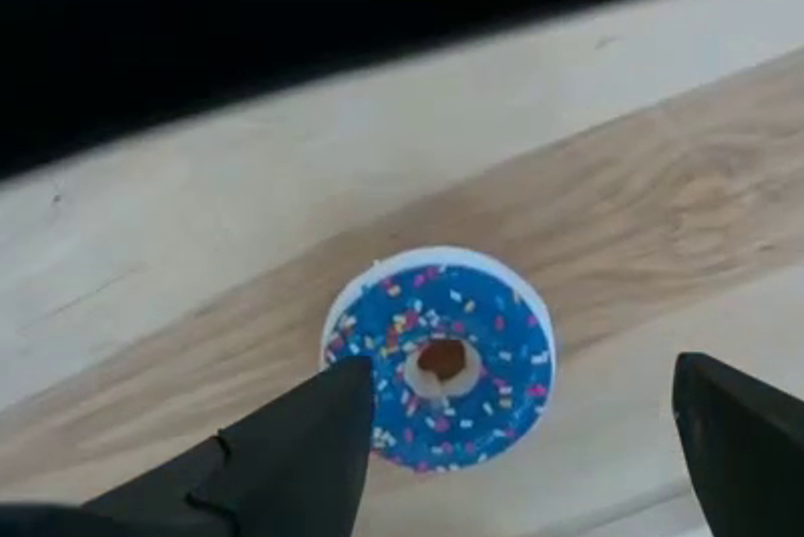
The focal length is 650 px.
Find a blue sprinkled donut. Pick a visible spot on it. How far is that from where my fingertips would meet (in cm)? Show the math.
Where the fingertips would meet: pixel (532, 387), depth ~ 11.0 cm
Blue sprinkled donut: pixel (437, 294), depth ~ 13.3 cm
Ahead = object depth - fingertip depth = 13.3 - 11.0 = 2.3 cm
Right of the fingertips ~ -1.7 cm
Down from the fingertips ~ -1.5 cm
Total distance = sqrt(ahead**2 + right**2 + down**2) = sqrt(2.3**2 + (-1.7)**2 + (-1.5)**2) = 3.2 cm
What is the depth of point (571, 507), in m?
0.170
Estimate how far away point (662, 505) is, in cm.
17.1
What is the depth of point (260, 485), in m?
0.063
